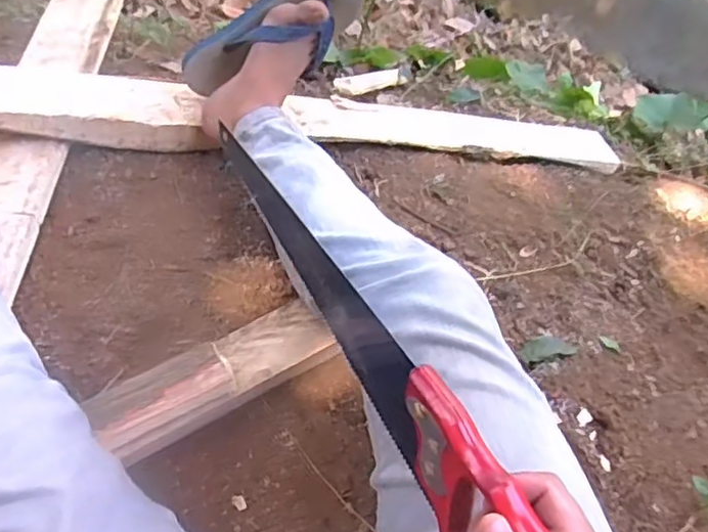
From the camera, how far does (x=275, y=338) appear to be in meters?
0.629

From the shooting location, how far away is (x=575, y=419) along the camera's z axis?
65.3 centimetres

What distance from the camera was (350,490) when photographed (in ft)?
1.930

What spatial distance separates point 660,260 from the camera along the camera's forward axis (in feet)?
2.819

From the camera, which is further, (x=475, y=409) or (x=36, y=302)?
(x=36, y=302)

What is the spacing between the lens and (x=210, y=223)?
76.7cm

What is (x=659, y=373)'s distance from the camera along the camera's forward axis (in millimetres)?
720

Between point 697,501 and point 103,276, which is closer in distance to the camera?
point 697,501

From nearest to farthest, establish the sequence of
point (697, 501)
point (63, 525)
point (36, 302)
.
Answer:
point (63, 525), point (697, 501), point (36, 302)

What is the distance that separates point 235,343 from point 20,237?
292 mm

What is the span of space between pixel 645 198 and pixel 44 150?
867 millimetres

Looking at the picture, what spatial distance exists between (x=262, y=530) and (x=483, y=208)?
510 millimetres

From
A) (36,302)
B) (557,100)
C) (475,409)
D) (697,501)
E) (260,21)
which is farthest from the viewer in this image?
(557,100)

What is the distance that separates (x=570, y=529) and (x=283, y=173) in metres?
0.442

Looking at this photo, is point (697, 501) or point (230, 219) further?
point (230, 219)

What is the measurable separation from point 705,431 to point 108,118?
2.496 feet

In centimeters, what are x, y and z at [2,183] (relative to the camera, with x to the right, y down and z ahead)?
(-40.8, -9.5, 74.5)

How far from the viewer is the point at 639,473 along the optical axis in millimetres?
624

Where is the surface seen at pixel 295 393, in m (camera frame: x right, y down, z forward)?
(-0.059, 0.127, 0.636)

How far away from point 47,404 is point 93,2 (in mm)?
718

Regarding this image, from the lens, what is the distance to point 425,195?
88.1 cm

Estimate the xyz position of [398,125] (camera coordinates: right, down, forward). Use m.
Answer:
(0.066, -0.210, 0.993)

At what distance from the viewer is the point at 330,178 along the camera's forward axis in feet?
2.211
